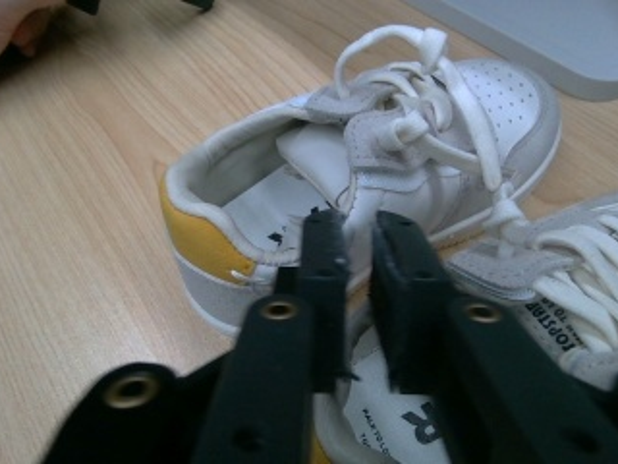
1. What's the depth of the white two-level shelf near (568, 37) in this frame? A rough figure will do.
8 inches
2. Please tell me the depth of pixel (180, 31) as seen from the camera. A rough figure will do.
10 inches
3. Compute the norm of the vector from the white two-level shelf near (568, 37) to pixel (82, 374). A rough figure will do.
11 inches
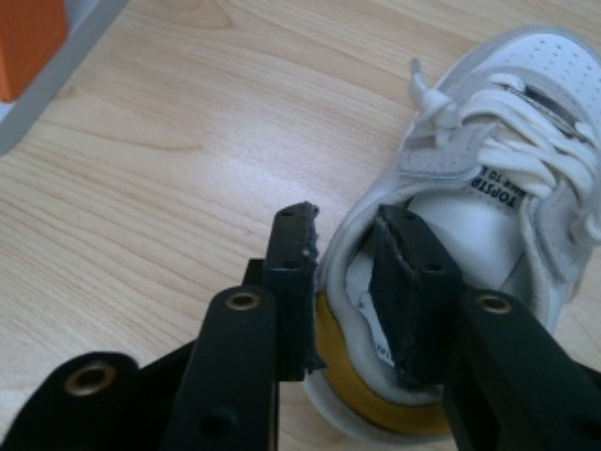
4. What's the depth of pixel (113, 331) in this frame? A rough figure will do.
6 inches
5. Please tell me the depth of pixel (224, 166) as seen from the camera. A rough figure will do.
7 inches
6. Compute the norm of the vector from pixel (0, 356) to pixel (579, 177). A rough figure will do.
8 inches
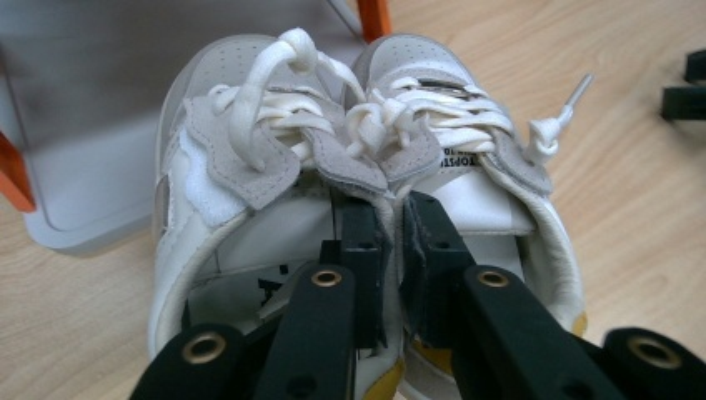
7. What's the depth of the grey base plate near (75, 167) in this frame? A rough figure will do.
8 inches
8. Please tell me the depth of pixel (94, 122) as seen from the camera. A rough figure will do.
9 inches
9. Compute the norm of the vector from the grey base plate near (75, 167) to pixel (483, 80). A rough figure will do.
11 inches
